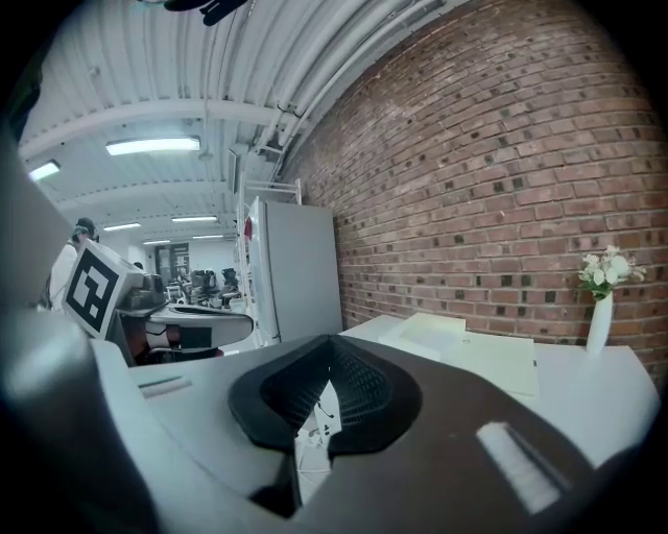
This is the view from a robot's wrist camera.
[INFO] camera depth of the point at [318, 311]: 1065 millimetres.
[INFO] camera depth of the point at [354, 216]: 1087 millimetres.
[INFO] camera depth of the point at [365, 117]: 871 millimetres.
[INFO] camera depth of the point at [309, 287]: 1031 millimetres.
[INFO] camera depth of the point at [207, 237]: 3434 millimetres.
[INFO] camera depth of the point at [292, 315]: 950 millimetres.
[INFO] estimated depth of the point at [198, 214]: 3438 millimetres.
